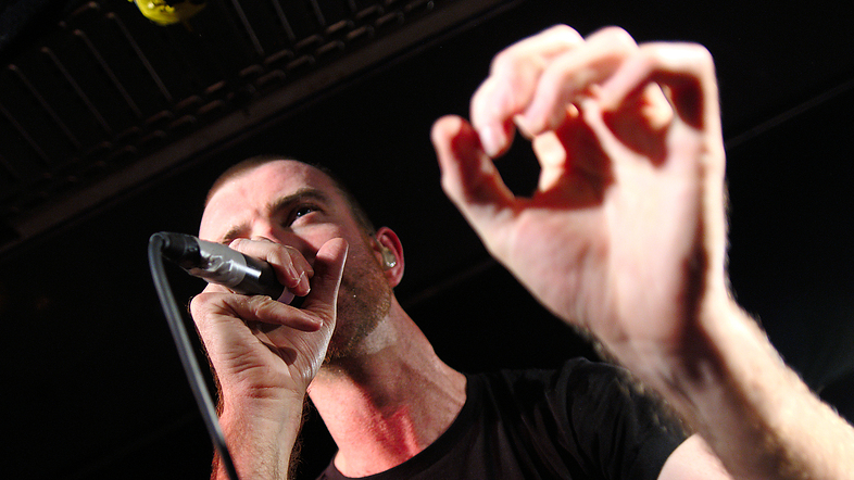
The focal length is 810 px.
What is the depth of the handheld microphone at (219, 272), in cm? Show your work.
Edge pixels: (150, 239), (302, 297)
Actual size across the view ≈ 12.1 cm
Apparent size = √((302 - 150)² + (297 - 239)²) = 163 px
Depth = focal length · actual size / apparent size = 810 · 12.1 / 163 = 60.1 cm
